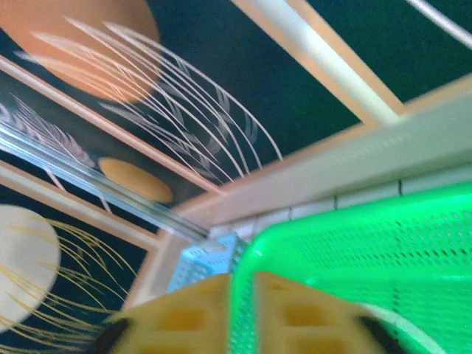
How far do I need to slide sideways to line up with the green basket @ (395,254)? Roughly is fine. Say it as you would aloud.
Six inches right
how much further does the gripper need to advance to be level with the green basket @ (395,254)
Roughly is fine. Say it as you would aloud.
Six inches
